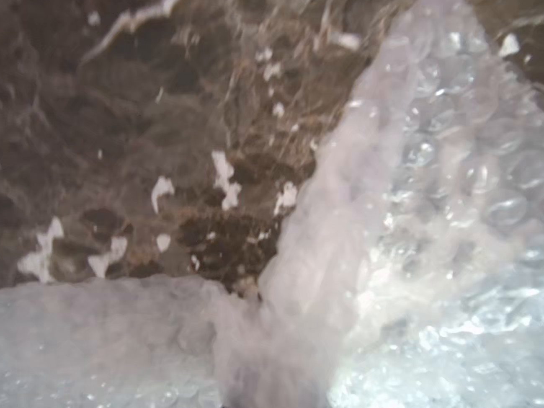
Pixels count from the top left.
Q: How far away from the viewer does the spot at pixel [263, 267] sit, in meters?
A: ~0.111 m
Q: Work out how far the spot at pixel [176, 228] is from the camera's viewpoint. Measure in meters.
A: ~0.108 m
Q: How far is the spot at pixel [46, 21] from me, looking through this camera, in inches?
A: ~3.7 in
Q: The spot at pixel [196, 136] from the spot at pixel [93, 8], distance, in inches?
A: ~1.9 in
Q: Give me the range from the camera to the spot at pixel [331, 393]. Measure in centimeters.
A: ~12.0 cm
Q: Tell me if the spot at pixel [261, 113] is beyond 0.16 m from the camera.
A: no
